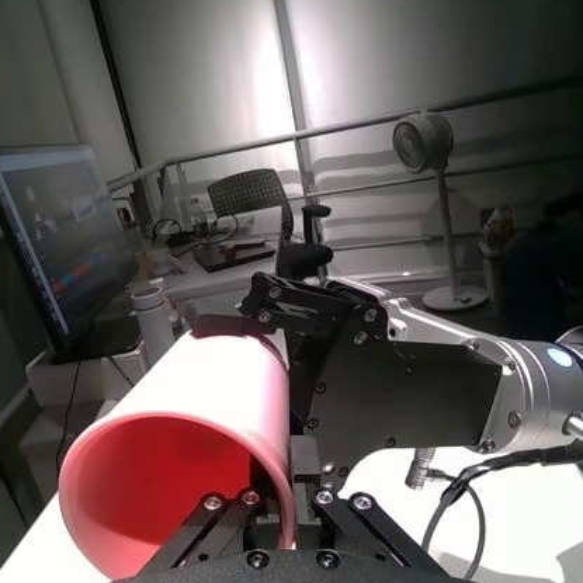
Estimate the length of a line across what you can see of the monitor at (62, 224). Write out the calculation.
Actual size ≈ 35.2 cm
Opposite edges: (29, 147), (100, 310)
Apparent size = √((100 − 29)² + (310 − 147)²) = 178 px
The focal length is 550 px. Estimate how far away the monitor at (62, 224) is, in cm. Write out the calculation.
Depth = focal length × actual size ÷ apparent size = 550 × 35.2 ÷ 178 = 108.8 cm
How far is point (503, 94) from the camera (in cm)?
277.1
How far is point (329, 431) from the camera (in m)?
0.244
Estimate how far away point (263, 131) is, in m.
3.036
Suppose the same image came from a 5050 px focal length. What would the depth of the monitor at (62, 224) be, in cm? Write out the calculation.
Depth = focal length × actual size ÷ apparent size = 5050 × 35.2 ÷ 178 = 998.7 cm
